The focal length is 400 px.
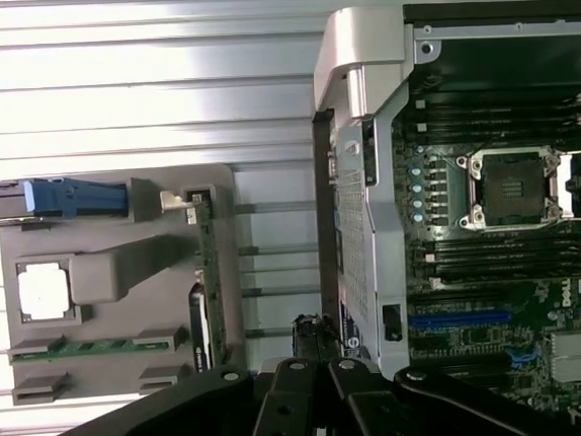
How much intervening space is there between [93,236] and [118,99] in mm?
129

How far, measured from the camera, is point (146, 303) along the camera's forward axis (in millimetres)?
375

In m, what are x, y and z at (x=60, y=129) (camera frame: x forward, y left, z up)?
(0.373, 0.216, 0.083)

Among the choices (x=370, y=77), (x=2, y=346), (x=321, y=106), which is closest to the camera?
(x=370, y=77)

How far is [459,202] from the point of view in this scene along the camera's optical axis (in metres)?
0.36

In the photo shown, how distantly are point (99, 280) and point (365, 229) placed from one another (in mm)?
157

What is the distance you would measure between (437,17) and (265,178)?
209mm

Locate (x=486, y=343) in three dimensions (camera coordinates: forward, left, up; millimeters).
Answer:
(368, -183, -117)

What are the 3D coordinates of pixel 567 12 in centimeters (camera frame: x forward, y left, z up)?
(20.8, -14.8, 11.0)

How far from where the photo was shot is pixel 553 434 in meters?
0.08

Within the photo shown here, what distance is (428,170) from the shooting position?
36.0cm

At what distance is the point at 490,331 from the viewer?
367mm

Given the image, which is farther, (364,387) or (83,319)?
(83,319)

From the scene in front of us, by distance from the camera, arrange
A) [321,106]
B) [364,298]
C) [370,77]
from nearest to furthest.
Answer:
[370,77] → [364,298] → [321,106]

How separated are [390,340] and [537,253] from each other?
0.23m

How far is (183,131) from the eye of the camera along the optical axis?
37.3cm

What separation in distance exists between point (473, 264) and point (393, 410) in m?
0.31

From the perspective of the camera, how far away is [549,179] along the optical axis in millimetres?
357

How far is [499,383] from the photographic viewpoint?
0.37m

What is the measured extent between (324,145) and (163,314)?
0.711 feet

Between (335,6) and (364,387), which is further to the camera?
(335,6)

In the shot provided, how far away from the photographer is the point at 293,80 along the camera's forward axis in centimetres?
37.1

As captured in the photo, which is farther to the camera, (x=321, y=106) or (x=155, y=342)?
(x=155, y=342)
